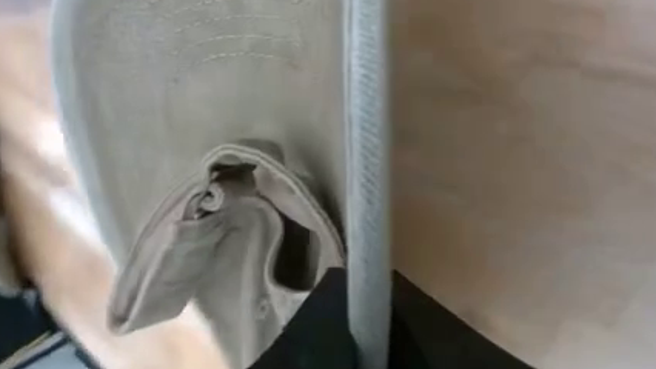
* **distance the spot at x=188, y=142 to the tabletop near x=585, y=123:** 10.9 centimetres
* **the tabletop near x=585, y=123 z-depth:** 11.3 centimetres
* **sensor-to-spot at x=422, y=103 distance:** 13.7 centimetres
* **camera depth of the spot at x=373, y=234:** 7.4 centimetres
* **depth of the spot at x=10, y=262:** 44.9 centimetres
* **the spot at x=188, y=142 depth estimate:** 15.3 centimetres
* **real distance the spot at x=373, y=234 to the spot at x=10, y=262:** 48.8 centimetres
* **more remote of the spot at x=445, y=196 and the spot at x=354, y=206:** the spot at x=445, y=196
